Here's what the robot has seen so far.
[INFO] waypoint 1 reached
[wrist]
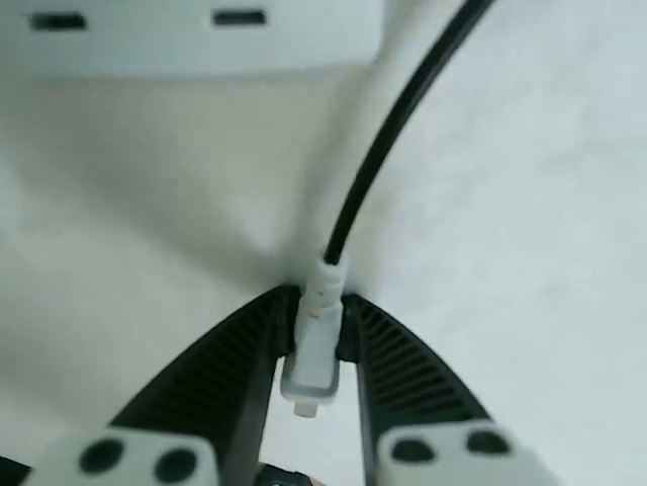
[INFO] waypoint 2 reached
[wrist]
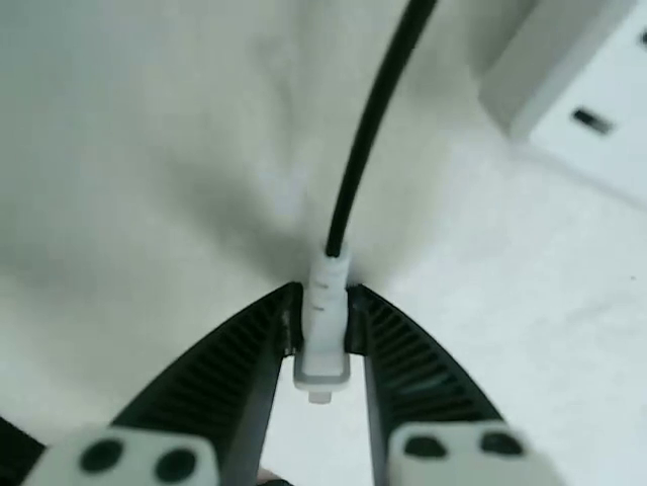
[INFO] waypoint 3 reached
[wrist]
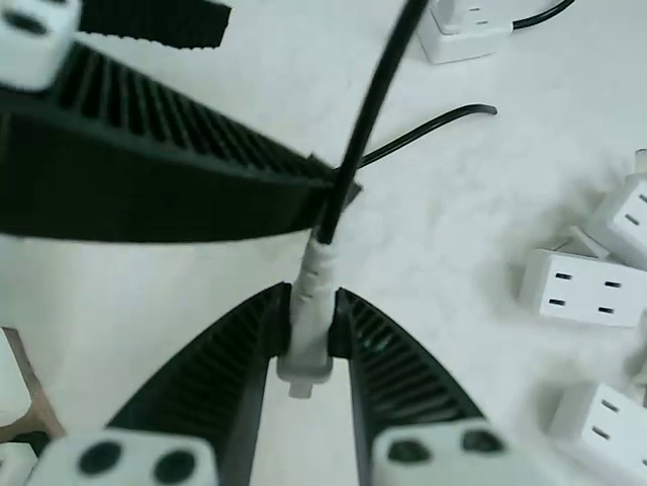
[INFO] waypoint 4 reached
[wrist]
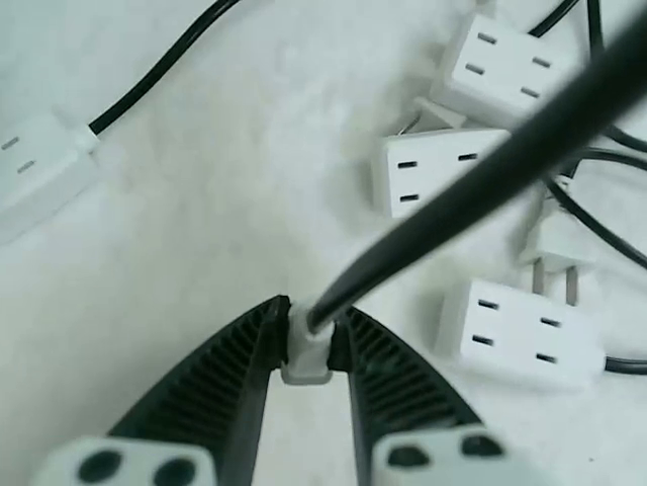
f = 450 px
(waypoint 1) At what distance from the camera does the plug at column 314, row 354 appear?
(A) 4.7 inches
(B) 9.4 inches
(A) 4.7 inches
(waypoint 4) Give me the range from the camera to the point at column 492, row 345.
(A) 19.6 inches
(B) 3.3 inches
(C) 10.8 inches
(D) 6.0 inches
(D) 6.0 inches
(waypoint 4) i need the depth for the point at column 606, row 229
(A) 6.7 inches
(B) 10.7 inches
(A) 6.7 inches
